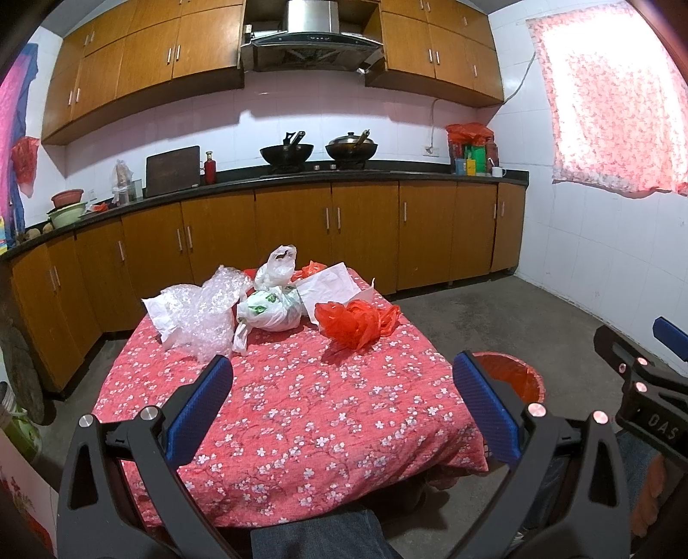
1. Please tell me the depth of the point at (510, 93) as seen from the camera. Measure in meters. Round it. Format: JSON
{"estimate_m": 1.42}
2. how far away is the point at (394, 337) from the point at (419, 71)
Measure in meters. Round it. Format: JSON
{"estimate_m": 1.77}
3. Estimate how far from the lens the point at (470, 345) is. Measure in meters. Round it. Format: JSON
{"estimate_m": 1.14}
4. What's the straight distance from the point at (343, 164) over to the point at (470, 345)? Measure in meters. Round it. Format: JSON
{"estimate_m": 1.23}
5. Which object has the greater depth, the point at (499, 453) or the point at (343, 164)? Format: JSON
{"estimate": "point at (343, 164)"}
6. Distance of the point at (394, 337) from the lens? Measure in meters. Round it. Format: JSON
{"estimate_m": 0.42}
